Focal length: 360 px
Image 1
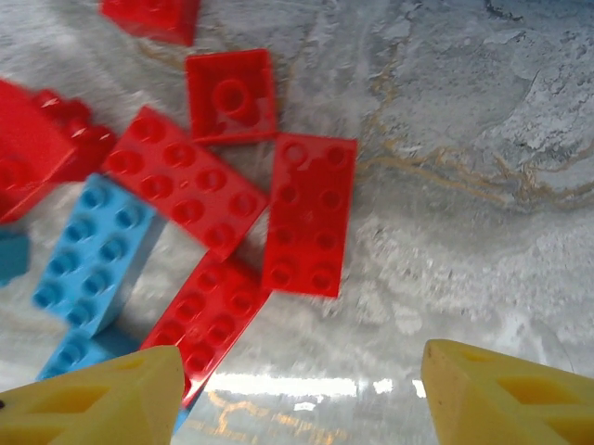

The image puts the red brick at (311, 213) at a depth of 141mm.
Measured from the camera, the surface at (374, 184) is 158mm away.
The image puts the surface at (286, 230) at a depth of 142mm.
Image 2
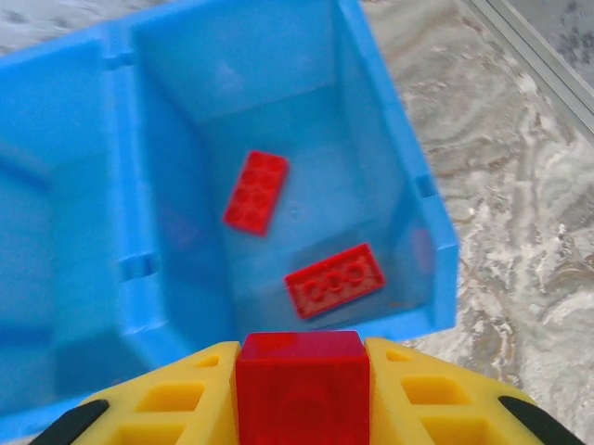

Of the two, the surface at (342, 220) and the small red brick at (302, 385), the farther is the surface at (342, 220).
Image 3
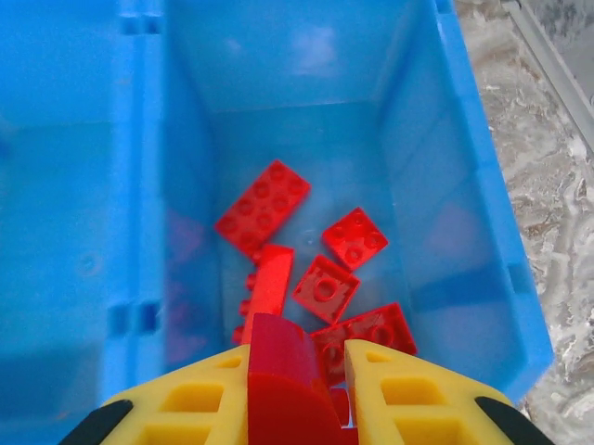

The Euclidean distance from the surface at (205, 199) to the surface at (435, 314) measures 153mm.
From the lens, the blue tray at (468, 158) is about 159mm away.
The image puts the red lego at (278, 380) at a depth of 65mm.
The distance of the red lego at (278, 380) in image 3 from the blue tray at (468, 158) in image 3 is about 135mm.
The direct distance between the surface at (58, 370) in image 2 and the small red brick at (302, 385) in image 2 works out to 291mm.
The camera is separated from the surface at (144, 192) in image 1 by 144mm.
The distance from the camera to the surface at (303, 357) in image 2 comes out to 77mm.
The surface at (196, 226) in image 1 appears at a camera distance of 146mm.
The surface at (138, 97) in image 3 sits 161mm from the camera.
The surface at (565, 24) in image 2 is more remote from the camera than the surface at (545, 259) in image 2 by 81mm.
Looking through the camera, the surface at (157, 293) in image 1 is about 170mm away.
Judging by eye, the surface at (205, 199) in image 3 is 225mm from the camera.
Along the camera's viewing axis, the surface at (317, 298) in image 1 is 165mm out.
